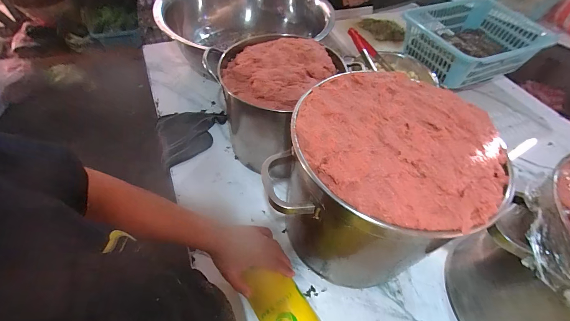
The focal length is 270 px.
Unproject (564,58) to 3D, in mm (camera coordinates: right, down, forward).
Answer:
(1550, -567, 1510)

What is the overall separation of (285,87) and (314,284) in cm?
39.7

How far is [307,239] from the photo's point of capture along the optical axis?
0.59m

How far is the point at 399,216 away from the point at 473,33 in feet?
3.66

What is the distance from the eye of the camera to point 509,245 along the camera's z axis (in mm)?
371

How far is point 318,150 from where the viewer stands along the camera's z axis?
1.153 feet

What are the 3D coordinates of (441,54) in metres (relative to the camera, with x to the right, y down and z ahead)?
(0.481, -0.325, 0.838)

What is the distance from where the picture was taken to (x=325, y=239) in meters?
0.57

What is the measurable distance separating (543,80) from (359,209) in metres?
2.09

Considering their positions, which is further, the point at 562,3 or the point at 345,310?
the point at 562,3

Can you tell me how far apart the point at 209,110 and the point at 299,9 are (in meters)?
0.56

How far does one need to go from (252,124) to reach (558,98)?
2121mm

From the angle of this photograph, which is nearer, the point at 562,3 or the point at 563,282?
the point at 563,282

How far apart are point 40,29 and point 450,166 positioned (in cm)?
257.8

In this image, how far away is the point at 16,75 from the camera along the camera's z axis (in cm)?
166.6

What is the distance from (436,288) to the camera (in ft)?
1.82

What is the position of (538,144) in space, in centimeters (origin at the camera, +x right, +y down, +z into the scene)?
(78.8, -5.0, 84.7)

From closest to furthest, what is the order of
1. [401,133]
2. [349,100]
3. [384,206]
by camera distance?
[384,206] < [401,133] < [349,100]

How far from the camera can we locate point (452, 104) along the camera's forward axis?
406 mm

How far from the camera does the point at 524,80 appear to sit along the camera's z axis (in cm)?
171.5

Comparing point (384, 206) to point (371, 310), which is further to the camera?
point (371, 310)

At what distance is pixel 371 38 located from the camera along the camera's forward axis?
114.5 centimetres

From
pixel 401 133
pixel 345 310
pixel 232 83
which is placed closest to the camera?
pixel 401 133
